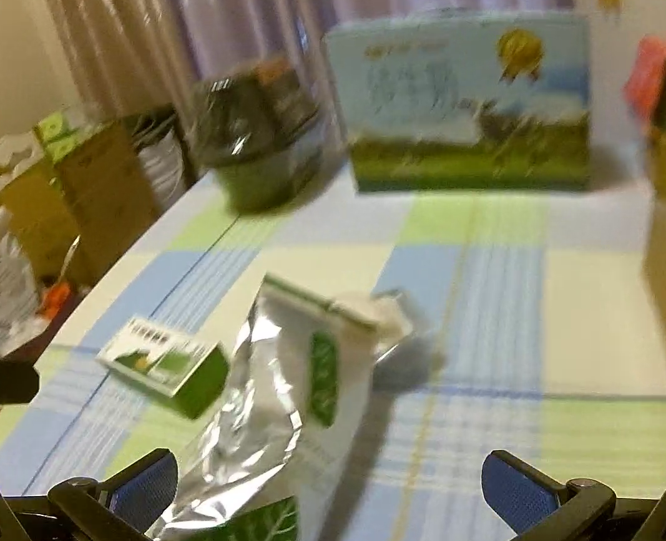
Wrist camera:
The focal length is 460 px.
The foil pouch at x=263, y=416 sits 22.3cm from the camera.
The z-distance from the camera to the green box at x=166, y=372 is 32.6cm.
The actual distance between the spot at pixel x=445, y=522 and the foil pouch at x=263, y=416 is close to 11.4cm.
The camera depth at the spot at pixel x=167, y=40 is 140.6cm.
